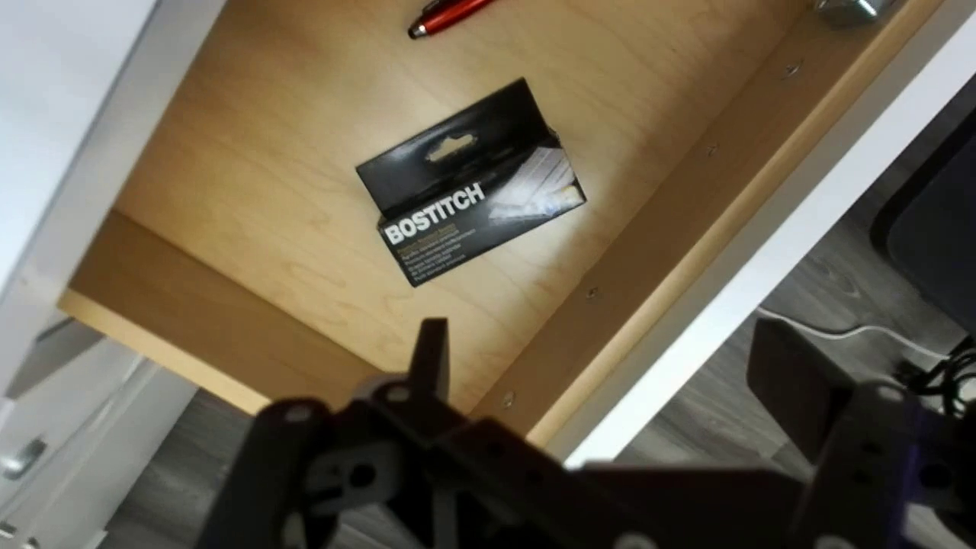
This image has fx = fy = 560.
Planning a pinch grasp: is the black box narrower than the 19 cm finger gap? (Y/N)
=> Y
